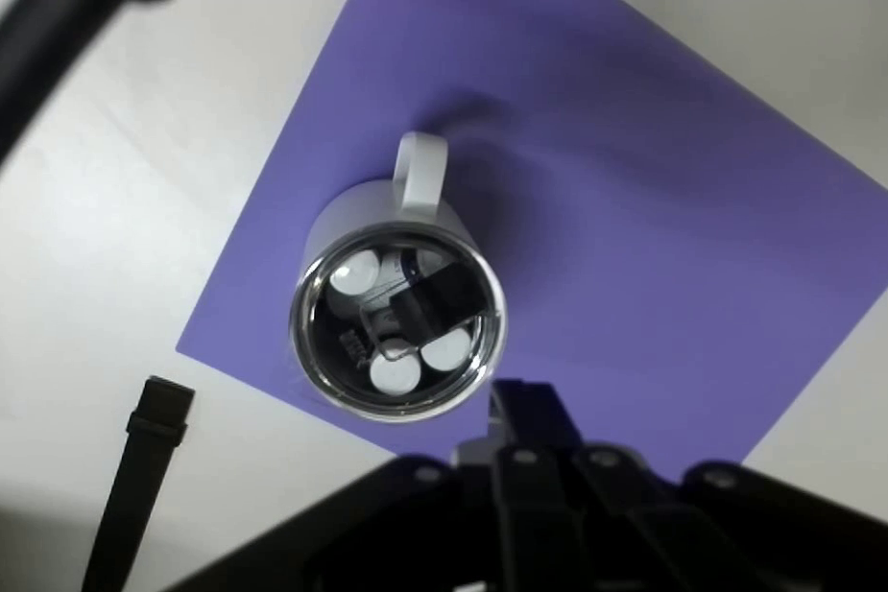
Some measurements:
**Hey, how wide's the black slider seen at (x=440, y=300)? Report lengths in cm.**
Maybe 2.3 centimetres.

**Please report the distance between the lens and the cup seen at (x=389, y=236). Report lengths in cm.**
Roughly 27.0 centimetres.

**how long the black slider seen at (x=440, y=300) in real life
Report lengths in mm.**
About 36 millimetres.

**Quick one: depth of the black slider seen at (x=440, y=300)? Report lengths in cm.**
It's roughly 28.3 centimetres from the lens.

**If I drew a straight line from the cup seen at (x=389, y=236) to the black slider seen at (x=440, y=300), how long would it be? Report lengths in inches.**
Estimated: 1.3 inches.

